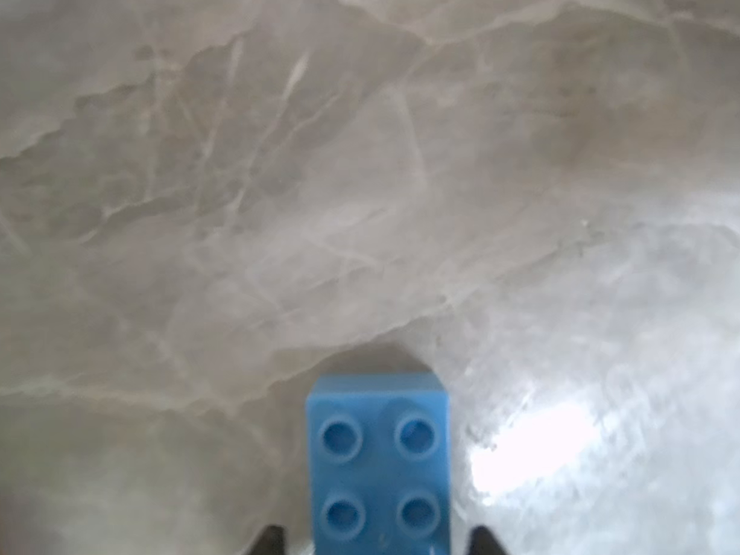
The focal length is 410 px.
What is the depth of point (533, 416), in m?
0.11
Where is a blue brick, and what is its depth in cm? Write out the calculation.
Location: (375, 418)
Opposite edges: (313, 528), (449, 525)
Size in pixels = sqrt((449 - 313)^2 + (528 - 525)^2) = 136 px
True size ≈ 3.1 cm
Distance from the camera = focal length * true size / size in pixels = 410 * 3.1 / 136 = 9.3 cm
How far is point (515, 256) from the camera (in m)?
0.10
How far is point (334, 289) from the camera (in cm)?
10.6
